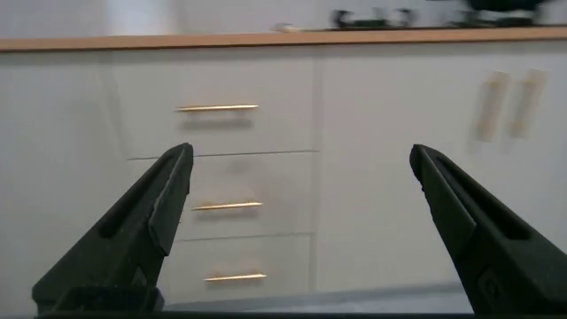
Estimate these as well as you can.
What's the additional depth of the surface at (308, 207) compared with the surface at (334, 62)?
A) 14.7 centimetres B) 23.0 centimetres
A)
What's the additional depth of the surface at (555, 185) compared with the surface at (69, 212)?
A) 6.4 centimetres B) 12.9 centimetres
B)
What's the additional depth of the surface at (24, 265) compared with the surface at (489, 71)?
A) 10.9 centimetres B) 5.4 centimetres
A)
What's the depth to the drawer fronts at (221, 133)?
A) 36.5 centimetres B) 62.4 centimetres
B)
